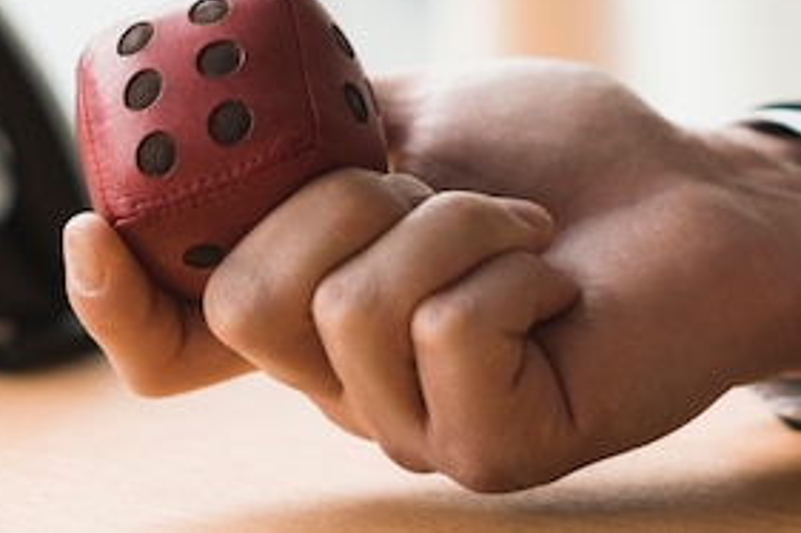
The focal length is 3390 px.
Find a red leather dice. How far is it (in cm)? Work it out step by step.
Position in the image: (218, 121)
Endpoints: (95, 209), (340, 29)
Apparent size = √((340 − 95)² + (209 − 29)²) = 304 px
True size ≈ 6.5 cm
Distance from the camera = focal length × true size / apparent size = 3390 × 6.5 / 304 = 72.5 cm
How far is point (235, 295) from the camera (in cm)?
72.4
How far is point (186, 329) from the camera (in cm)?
75.6
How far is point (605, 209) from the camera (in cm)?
79.2
